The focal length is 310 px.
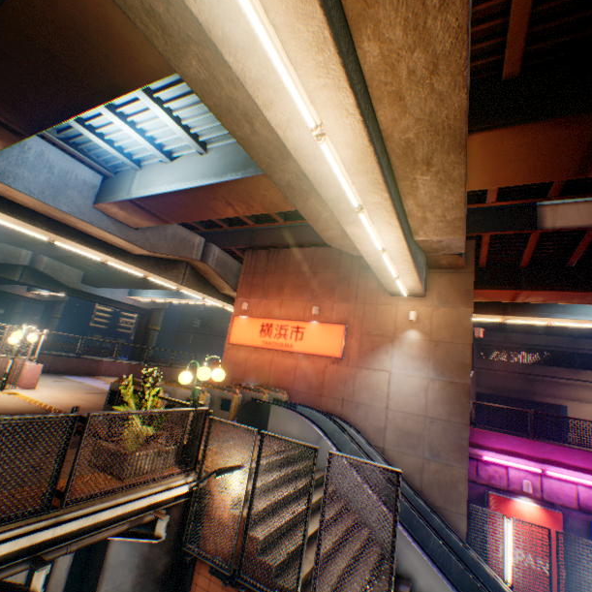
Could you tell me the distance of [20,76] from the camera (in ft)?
23.2

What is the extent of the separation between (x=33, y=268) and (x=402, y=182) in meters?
36.2

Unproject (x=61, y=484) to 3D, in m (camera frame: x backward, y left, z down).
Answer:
(-4.75, 3.57, 2.88)

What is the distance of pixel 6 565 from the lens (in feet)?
12.2

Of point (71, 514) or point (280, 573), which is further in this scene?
point (280, 573)

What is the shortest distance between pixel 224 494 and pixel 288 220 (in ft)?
39.4

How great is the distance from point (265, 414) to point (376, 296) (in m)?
7.40

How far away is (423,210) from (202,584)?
9.47m

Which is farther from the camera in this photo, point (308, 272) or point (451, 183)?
point (308, 272)

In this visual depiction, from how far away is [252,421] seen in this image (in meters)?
10.7

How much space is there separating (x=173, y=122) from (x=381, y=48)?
7278 mm

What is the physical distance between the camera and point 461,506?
10.9 metres

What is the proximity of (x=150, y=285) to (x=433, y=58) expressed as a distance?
95.0 ft

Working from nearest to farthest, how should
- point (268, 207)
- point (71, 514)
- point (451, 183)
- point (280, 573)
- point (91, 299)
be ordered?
point (71, 514)
point (280, 573)
point (451, 183)
point (268, 207)
point (91, 299)

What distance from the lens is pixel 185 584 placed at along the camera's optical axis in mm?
5863

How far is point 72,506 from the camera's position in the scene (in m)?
4.23

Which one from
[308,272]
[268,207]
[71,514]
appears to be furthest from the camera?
[308,272]

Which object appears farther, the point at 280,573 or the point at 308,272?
the point at 308,272

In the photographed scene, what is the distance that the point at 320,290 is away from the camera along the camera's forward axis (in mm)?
15937

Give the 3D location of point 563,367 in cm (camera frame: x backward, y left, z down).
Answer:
(-2986, -2592, 695)

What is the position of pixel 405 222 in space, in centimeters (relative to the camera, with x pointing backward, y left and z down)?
(-854, -302, -203)

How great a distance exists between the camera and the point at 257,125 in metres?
6.19

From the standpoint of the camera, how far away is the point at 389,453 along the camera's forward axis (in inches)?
489
